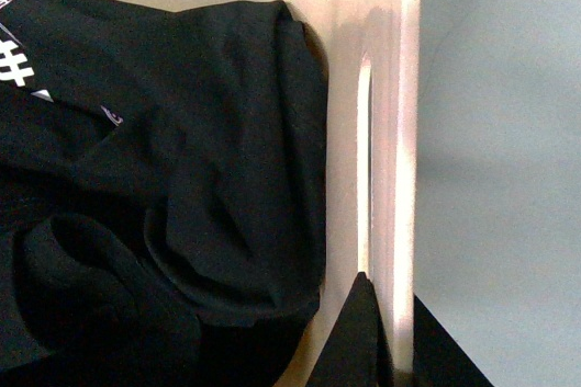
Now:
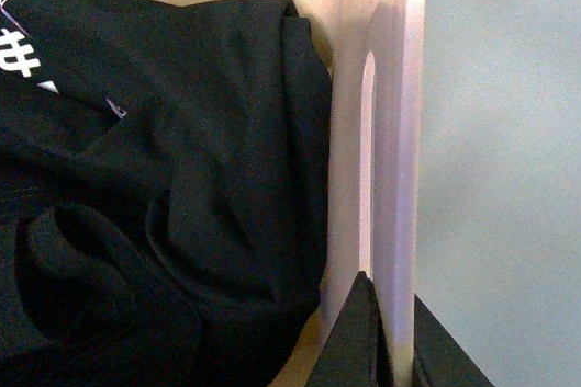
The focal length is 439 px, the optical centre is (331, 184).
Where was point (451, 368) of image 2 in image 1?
on the gripper
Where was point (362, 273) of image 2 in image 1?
on the gripper
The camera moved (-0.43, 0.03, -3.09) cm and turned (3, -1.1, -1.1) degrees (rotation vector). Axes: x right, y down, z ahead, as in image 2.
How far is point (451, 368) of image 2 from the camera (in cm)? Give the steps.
In image 1: it moves with the camera, so can't triangulate
Estimated depth ≈ 6.9 cm
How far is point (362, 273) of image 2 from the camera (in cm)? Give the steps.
In image 1: it moves with the camera, so can't triangulate
Estimated depth ≈ 9.5 cm
